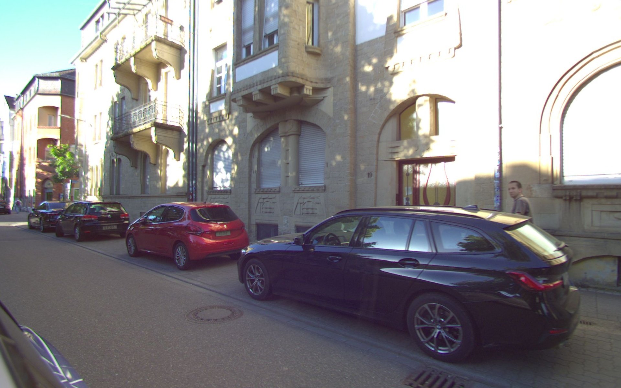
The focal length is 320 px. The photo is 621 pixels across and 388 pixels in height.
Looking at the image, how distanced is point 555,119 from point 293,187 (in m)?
6.26

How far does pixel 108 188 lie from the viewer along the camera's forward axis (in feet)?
64.4

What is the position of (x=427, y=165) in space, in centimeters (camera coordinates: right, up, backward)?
(287, 63, -763)

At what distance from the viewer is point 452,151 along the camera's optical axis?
7.00m

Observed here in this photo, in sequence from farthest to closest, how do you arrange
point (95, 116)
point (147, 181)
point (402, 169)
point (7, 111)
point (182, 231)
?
point (7, 111) > point (95, 116) > point (147, 181) > point (402, 169) > point (182, 231)

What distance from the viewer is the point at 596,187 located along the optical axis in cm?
525

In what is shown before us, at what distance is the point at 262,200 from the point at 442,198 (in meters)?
5.53

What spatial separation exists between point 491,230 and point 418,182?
15.5 ft

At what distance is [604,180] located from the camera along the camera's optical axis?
5.46 metres

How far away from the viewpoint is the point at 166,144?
1357 centimetres

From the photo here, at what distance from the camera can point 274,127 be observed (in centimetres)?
1025

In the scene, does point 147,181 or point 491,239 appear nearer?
point 491,239

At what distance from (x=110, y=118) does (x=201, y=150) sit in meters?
10.7

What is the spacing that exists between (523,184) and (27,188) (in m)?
50.8

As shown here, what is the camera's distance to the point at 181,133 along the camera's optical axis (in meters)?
13.9

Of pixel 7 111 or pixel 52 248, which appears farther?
pixel 7 111

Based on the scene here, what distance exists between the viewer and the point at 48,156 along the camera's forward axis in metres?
38.7

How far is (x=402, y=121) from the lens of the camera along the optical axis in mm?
8133

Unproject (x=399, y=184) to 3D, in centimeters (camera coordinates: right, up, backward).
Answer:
(233, 21, -800)

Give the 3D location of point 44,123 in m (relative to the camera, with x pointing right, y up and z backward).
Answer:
(-29.64, 7.69, -36.62)

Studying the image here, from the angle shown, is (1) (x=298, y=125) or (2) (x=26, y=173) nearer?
(1) (x=298, y=125)

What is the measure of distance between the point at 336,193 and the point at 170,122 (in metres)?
8.91

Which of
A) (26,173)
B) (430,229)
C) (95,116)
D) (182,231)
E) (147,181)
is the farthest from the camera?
(26,173)
